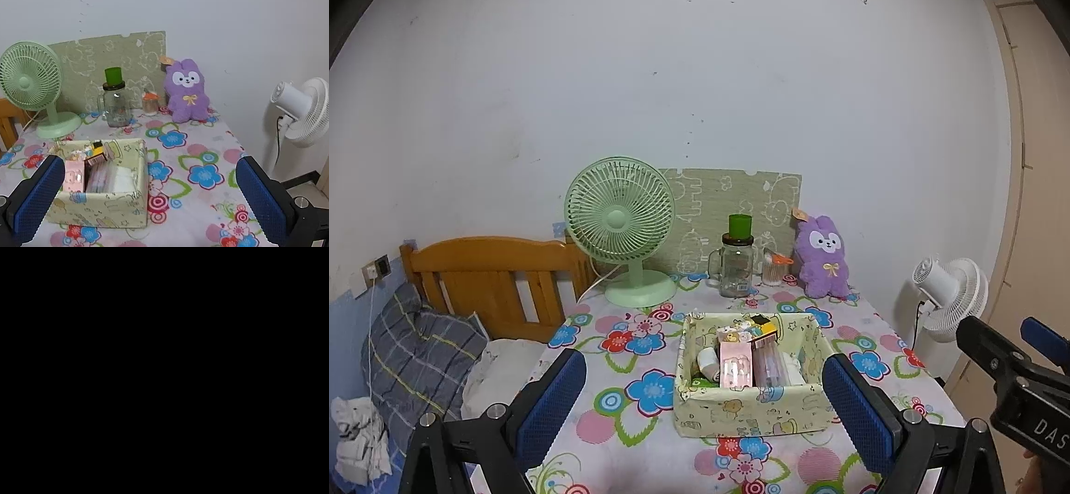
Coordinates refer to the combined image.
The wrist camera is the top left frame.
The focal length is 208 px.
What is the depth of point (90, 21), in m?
0.68
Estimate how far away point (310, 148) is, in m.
0.96
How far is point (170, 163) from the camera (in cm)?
47.6
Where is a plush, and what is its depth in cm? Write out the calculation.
Position in the image: (187, 91)
Edge pixels: (167, 95), (204, 87)
Span in pixels = √((204 - 167)² + (95 - 87)²) = 38 px
Real span ≈ 12.7 cm
Depth = focal length · real span / span in pixels = 208 · 12.7 / 38 = 69.5 cm
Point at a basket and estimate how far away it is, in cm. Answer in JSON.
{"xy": [100, 211], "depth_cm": 28.5}
